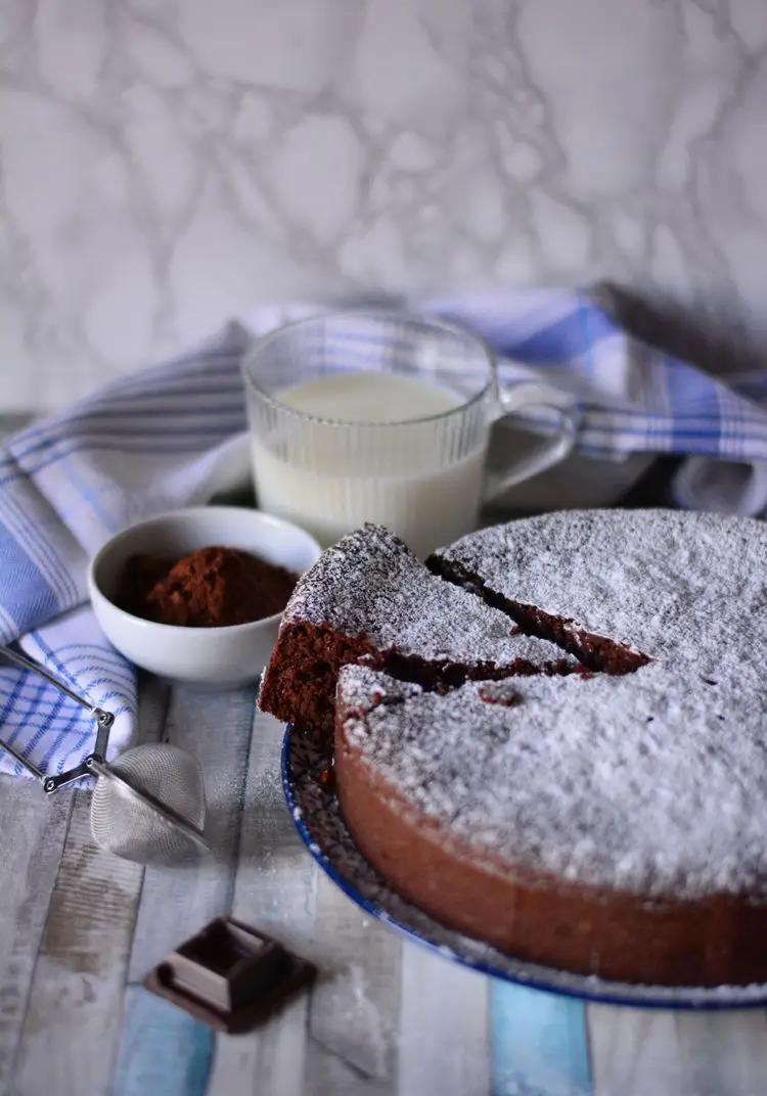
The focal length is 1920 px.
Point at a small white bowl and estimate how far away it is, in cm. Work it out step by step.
Location: (195, 642)
Edges: (114, 644), (301, 529)
Apparent size = √((301 - 114)² + (644 - 529)²) = 220 px
Real size ≈ 7.8 cm
Depth = focal length × real size / apparent size = 1920 × 7.8 / 220 = 68.1 cm
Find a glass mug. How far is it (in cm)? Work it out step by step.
Location: (385, 425)
Edges: (250, 412), (572, 442)
Apparent size = √((572 - 250)² + (442 - 412)²) = 323 px
Real size ≈ 12.5 cm
Depth = focal length × real size / apparent size = 1920 × 12.5 / 323 = 74.3 cm
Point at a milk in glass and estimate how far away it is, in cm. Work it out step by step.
Location: (369, 458)
Edges: (254, 441), (481, 475)
Apparent size = √((481 - 254)² + (475 - 441)²) = 230 px
Real size ≈ 8.7 cm
Depth = focal length × real size / apparent size = 1920 × 8.7 / 230 = 72.6 cm
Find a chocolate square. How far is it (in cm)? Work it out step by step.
Location: (229, 974)
Edges: (143, 980), (312, 972)
Apparent size = √((312 - 143)² + (980 - 972)²) = 169 px
Real size ≈ 5.0 cm
Depth = focal length × real size / apparent size = 1920 × 5.0 / 169 = 56.8 cm
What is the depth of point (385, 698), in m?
0.603
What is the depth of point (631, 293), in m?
0.802
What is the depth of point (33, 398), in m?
0.847
